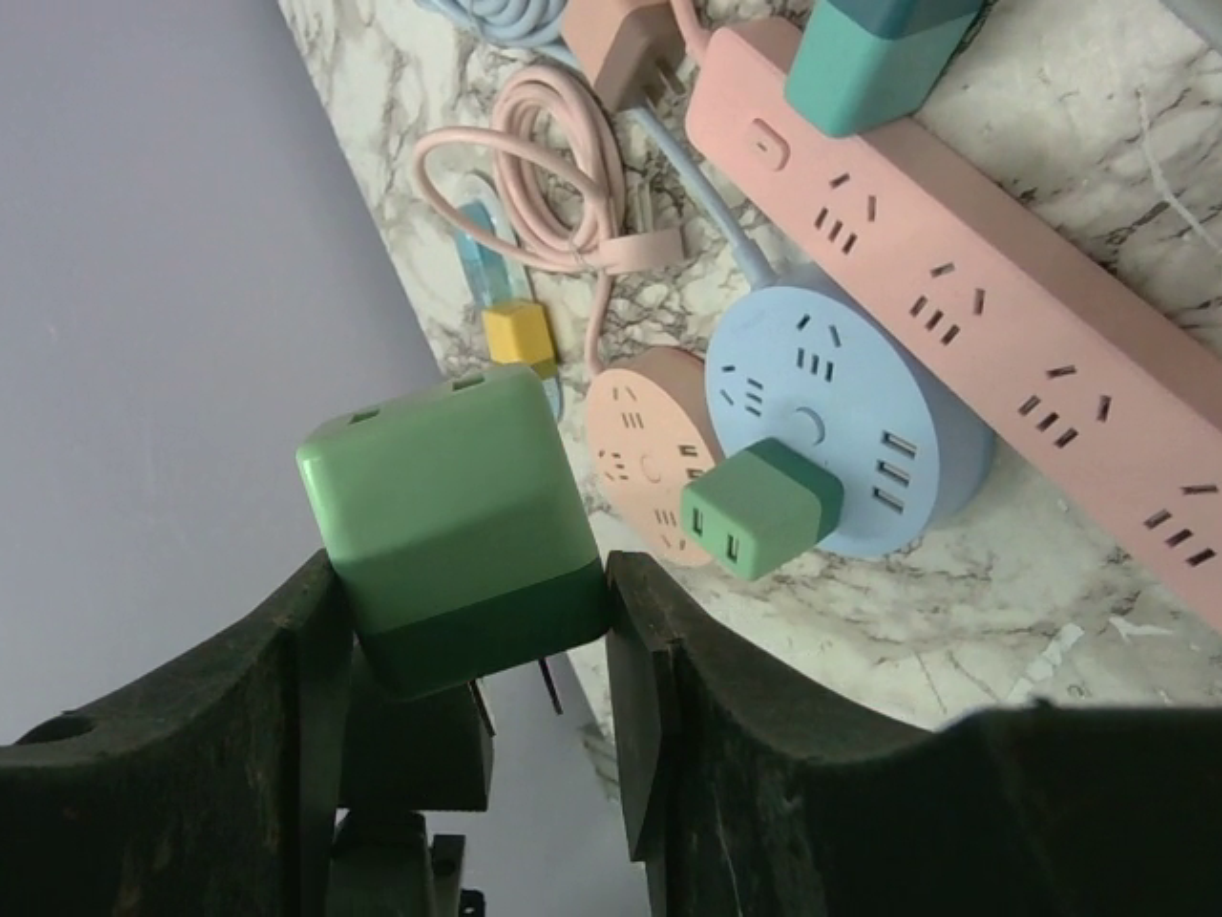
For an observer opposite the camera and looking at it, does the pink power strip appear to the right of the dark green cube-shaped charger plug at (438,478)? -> no
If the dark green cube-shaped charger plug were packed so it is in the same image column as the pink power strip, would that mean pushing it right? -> yes
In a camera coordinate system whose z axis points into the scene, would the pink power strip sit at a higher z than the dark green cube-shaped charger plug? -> yes
